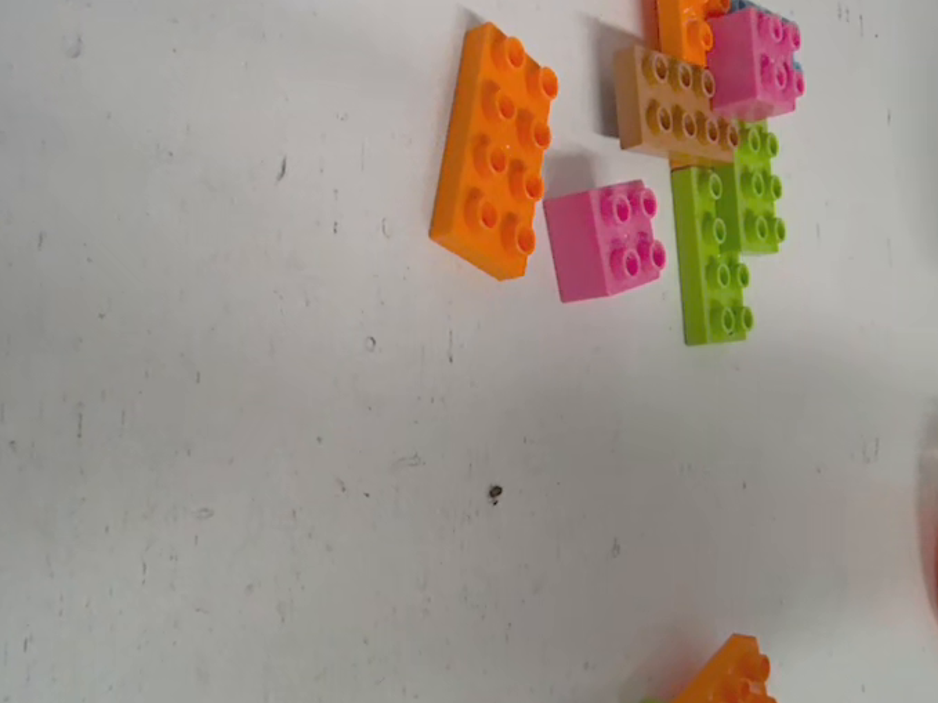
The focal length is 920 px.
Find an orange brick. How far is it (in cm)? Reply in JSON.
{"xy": [504, 89], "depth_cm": 27.6}
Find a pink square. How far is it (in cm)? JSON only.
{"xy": [597, 221], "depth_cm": 29.2}
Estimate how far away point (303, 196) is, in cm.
23.2
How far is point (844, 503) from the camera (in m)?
0.457
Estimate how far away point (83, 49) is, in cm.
19.3
